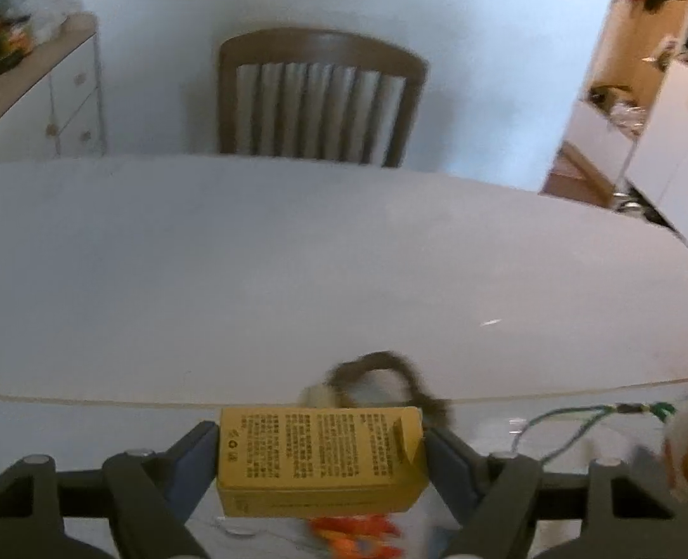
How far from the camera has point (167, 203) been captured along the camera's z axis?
414mm

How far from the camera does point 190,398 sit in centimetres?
27.1

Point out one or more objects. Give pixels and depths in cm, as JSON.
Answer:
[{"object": "yellow box", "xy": [318, 460], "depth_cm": 14.0}, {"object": "orange keychain", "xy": [356, 537], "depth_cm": 21.3}, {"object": "white table", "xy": [274, 270], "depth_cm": 37.0}]

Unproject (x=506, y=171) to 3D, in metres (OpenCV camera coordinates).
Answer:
(0.491, -0.332, 1.351)

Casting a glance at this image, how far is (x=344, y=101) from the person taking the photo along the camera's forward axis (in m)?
1.039

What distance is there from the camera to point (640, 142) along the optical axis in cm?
221.7

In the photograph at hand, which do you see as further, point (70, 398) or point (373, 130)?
point (373, 130)

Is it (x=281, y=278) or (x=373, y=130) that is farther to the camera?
(x=373, y=130)

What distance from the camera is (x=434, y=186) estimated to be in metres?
0.518

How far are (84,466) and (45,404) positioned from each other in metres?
0.053

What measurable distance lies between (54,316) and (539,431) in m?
0.354

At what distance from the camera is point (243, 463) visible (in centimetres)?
13.6

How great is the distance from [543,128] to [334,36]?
70.3 centimetres

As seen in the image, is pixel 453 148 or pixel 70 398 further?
pixel 453 148

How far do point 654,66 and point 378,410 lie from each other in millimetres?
2882

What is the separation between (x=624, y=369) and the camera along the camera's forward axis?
358 millimetres

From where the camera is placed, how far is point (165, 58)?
97.1 cm

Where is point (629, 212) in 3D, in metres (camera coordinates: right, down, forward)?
(1.545, -0.392, 2.220)
